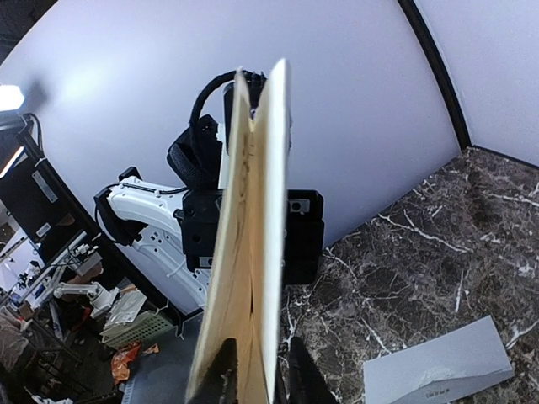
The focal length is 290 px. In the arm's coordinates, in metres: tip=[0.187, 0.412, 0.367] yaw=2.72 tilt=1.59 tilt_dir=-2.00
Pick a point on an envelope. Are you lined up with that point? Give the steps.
Envelope: at (455, 366)
Where the gripper would land, going straight down: below the picture
Error right in the picture ≈ 0.103 m
Error up in the picture ≈ 0.114 m
Picture right, in the arm's axes = (cos(yaw), sin(yaw)) = (cos(2.72), sin(2.72)) = (-0.912, 0.409)
Picture up, in the arm's axes = (-sin(yaw), cos(yaw)) = (-0.409, -0.912)
Move = error right * picture right + error up * picture up = 0.103 * (-0.912, 0.409) + 0.114 * (-0.409, -0.912) = (-0.141, -0.062) m
Goal = tip + move = (0.187, 0.412) + (-0.141, -0.062) = (0.046, 0.350) m
Distance to move = sqrt((-0.141)^2 + (-0.062)^2) = 0.154 m
Lined up (within 0.02 m)? 0.154 >= 0.02, so no
